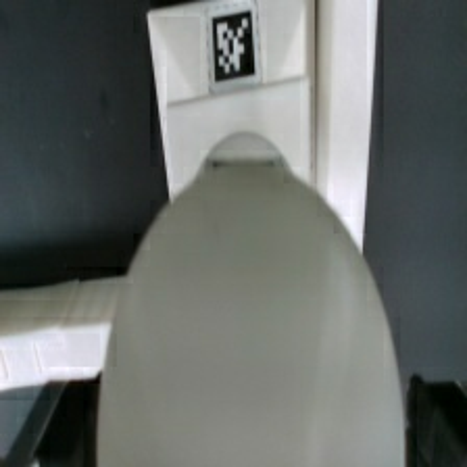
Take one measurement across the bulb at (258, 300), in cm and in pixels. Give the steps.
Physical size ≈ 5.4 cm
Edges: (119, 300), (380, 300)
Size in the image = 380 − 119 = 261 px
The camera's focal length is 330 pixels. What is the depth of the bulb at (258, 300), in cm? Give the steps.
Distance = focal length × physical size / size in the image = 330 × 5.4 / 261 = 6.8 cm
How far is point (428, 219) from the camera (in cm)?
21.4
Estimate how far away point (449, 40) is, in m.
0.187
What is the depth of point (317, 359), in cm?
6.4
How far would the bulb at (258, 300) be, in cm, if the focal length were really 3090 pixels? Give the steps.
Distance = focal length × physical size / size in the image = 3090 × 5.4 / 261 = 63.9 cm
